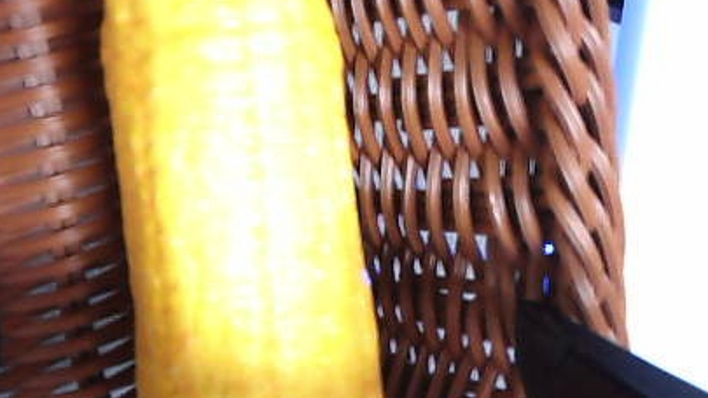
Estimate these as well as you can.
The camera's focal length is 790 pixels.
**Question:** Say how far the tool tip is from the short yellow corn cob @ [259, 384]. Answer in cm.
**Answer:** ~0.9 centimetres

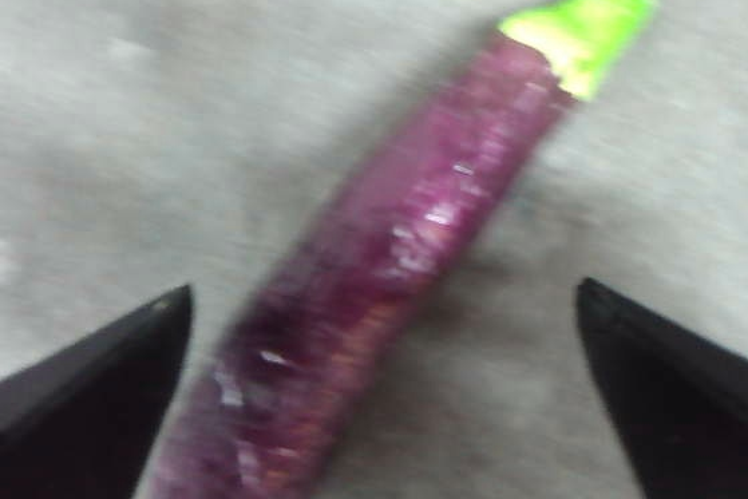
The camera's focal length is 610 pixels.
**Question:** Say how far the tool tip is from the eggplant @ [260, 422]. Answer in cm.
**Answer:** ~4.1 centimetres

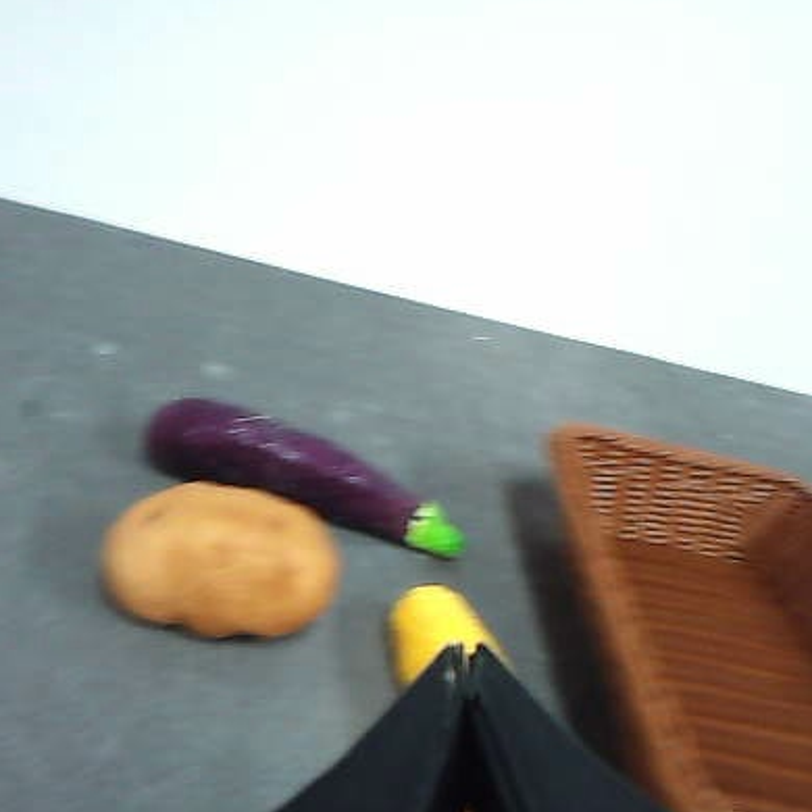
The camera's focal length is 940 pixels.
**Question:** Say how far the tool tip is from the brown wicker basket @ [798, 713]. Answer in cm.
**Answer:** ~40.4 centimetres

